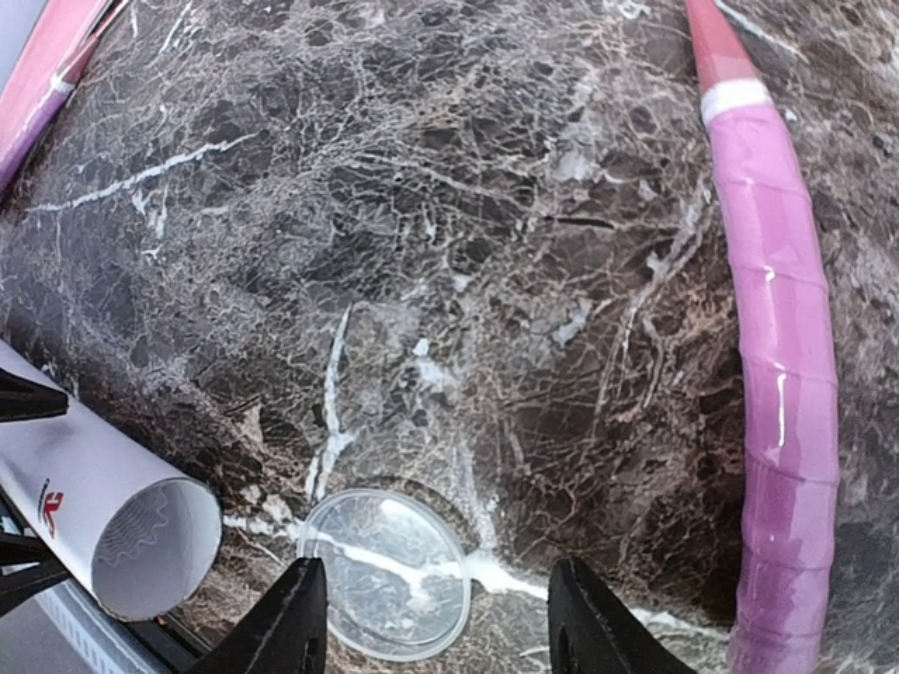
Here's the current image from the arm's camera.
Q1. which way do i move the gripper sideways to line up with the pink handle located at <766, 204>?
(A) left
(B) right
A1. (B)

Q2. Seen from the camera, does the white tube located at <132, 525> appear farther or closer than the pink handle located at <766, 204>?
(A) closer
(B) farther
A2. (B)

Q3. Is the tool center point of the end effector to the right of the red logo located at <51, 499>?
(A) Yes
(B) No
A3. (A)

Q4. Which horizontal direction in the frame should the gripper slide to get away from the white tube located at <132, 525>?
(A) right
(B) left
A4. (A)

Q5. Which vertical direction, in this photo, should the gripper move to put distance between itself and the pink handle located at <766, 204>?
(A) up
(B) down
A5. (B)

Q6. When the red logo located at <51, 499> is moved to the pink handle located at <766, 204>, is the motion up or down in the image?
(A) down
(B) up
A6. (B)

